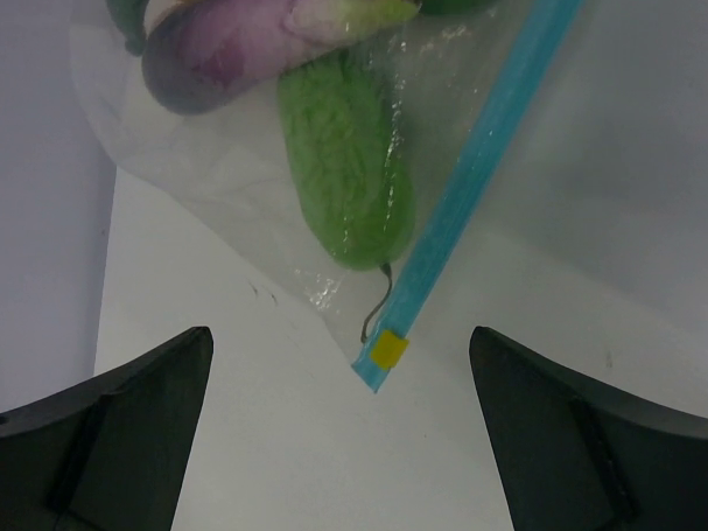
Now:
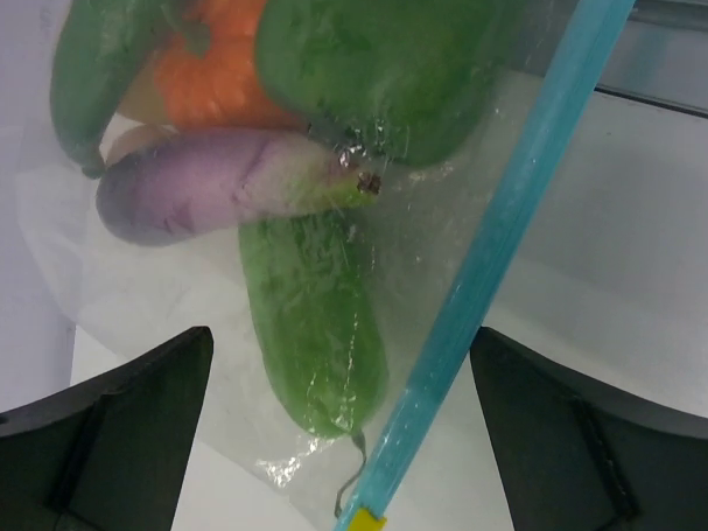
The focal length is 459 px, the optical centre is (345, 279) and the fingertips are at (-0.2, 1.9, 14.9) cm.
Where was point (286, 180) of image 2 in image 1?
out of view
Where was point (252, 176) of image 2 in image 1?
out of view
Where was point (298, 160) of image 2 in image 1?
out of view
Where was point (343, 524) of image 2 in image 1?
[368, 348]
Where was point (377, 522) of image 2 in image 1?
[401, 340]
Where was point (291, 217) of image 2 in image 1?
[337, 46]
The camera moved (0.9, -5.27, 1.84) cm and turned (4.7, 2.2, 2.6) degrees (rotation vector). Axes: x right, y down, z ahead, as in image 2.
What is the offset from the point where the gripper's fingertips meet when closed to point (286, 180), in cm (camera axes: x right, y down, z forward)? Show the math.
Match in image 1: out of view, so can't triangulate
Depth ≈ 14.7 cm
Right of the camera = (x − centre x) × depth / focal length = (286 − 345) × 14.7 / 459 = -1.9 cm
Down from the camera = (y − centre y) × depth / focal length = (180 − 279) × 14.7 / 459 = -3.2 cm
From the fingertips = (right, down, depth) − fingertips = (-1.9, -3.2, 14.7) − (-0.2, 1.9, 14.9) = (-1.7, -5.1, -0.2) cm
Between the fingers? no
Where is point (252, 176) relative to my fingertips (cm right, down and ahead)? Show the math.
Match in image 1: out of view, so can't triangulate
Depth ≈ 14.9 cm
Right of the camera = (x − centre x) × depth / focal length = (252 − 345) × 14.9 / 459 = -3.0 cm
Down from the camera = (y − centre y) × depth / focal length = (176 − 279) × 14.9 / 459 = -3.3 cm
From the fingertips = (right, down, depth) − fingertips = (-3.0, -3.3, 14.9) − (-0.2, 1.9, 14.9) = (-2.8, -5.2, 0.0) cm
Between the fingers? no
